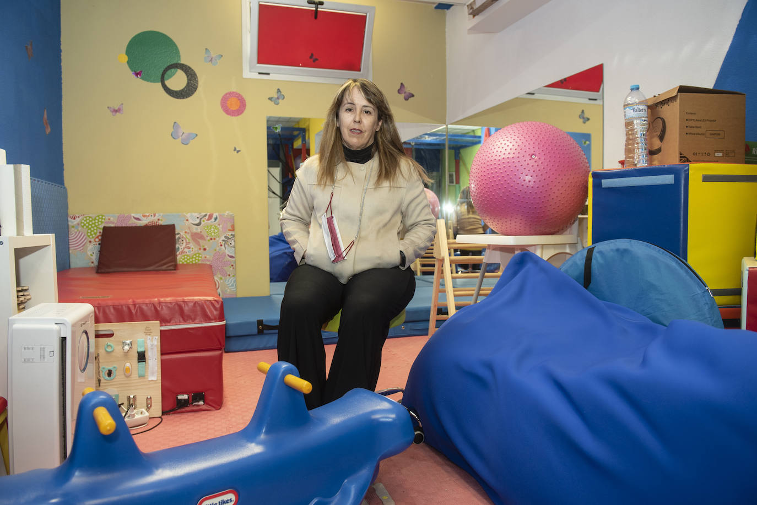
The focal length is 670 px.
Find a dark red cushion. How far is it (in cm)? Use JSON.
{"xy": [138, 248], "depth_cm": 444.4}
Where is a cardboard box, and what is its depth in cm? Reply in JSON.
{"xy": [696, 125], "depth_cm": 262.9}
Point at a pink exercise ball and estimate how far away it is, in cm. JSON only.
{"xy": [528, 180], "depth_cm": 300.4}
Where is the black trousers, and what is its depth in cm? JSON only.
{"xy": [354, 325], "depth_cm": 229.2}
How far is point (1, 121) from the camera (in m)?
3.24
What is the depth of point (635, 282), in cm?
239.3
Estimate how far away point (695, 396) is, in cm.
173.6
